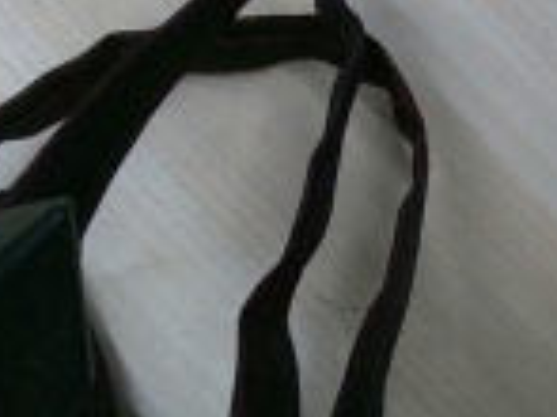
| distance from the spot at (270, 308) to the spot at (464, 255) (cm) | 3.7 |
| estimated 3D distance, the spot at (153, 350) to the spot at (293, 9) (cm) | 6.8 |
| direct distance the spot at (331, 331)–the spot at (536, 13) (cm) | 6.9 |
